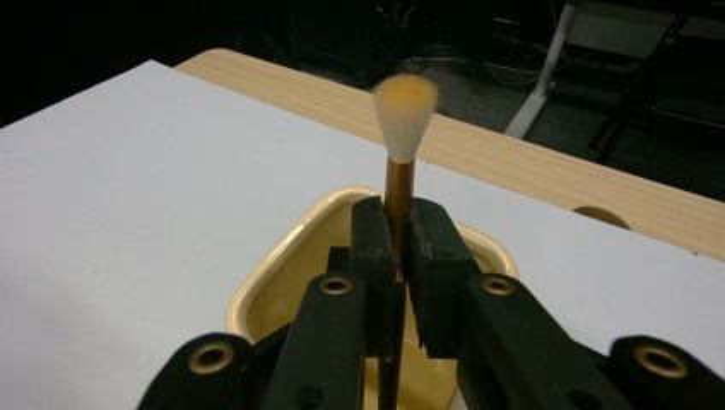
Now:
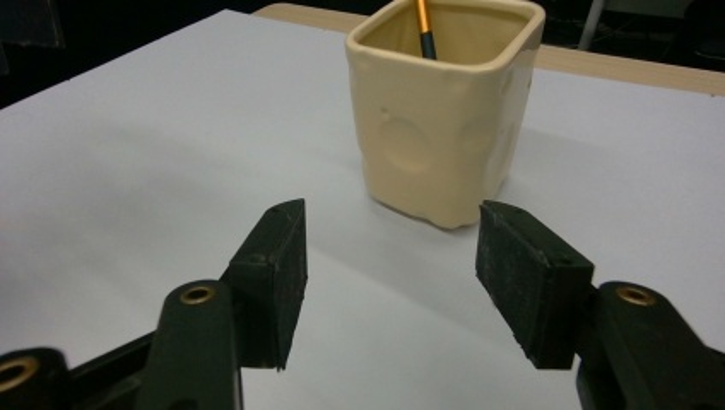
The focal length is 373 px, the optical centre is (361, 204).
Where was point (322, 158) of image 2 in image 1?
hidden
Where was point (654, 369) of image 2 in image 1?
on the gripper
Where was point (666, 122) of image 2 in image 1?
[645, 293]
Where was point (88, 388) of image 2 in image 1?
on the gripper
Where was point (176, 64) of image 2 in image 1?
[71, 142]
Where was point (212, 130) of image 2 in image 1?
[95, 267]
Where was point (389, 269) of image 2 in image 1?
out of view
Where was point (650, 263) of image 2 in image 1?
out of view
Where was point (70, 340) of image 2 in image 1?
out of view
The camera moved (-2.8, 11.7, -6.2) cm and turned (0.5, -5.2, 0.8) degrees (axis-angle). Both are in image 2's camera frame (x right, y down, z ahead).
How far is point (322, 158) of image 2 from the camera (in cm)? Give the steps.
Same point in image 1: hidden, so can't triangulate
Depth by eye: about 29.4 cm
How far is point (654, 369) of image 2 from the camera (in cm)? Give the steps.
Same point in image 1: it moves with the camera, so can't triangulate
Depth by eye: about 5.3 cm
